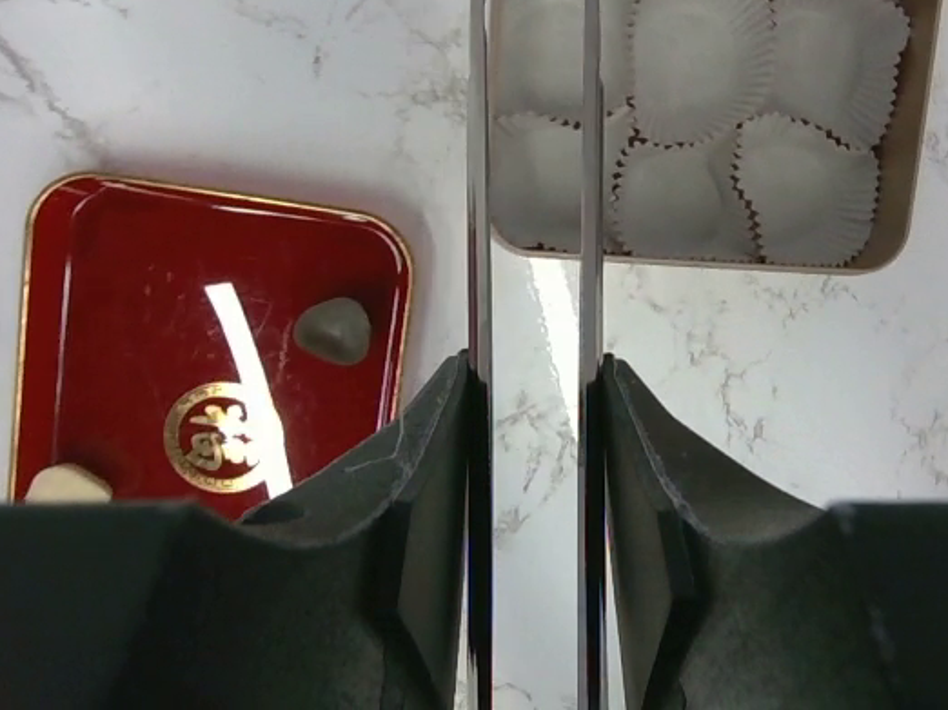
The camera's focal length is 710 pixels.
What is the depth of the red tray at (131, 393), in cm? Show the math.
Actual size ≈ 16.4 cm
Opposite edges: (23, 334), (397, 366)
Size in pixels = √((397 - 23)² + (366 - 334)²) = 375 px
Depth = focal length × actual size / size in pixels = 710 × 16.4 / 375 = 31.1 cm
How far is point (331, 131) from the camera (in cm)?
32.8
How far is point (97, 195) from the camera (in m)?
0.32
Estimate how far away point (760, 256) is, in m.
0.33
